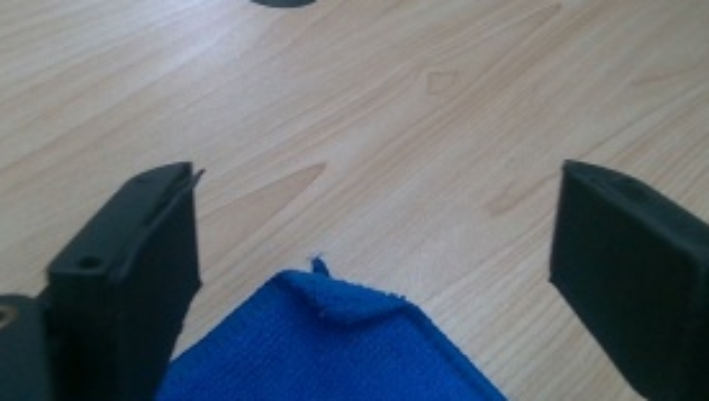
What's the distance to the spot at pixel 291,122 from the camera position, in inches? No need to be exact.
9 in.
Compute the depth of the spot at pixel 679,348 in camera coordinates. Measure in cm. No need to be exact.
7 cm.
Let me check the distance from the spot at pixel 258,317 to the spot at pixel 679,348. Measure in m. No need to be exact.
0.11 m.
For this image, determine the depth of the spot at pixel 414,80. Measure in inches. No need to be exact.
10 in.
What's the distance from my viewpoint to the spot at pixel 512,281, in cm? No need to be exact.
19 cm.
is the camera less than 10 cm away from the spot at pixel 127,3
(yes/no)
No.
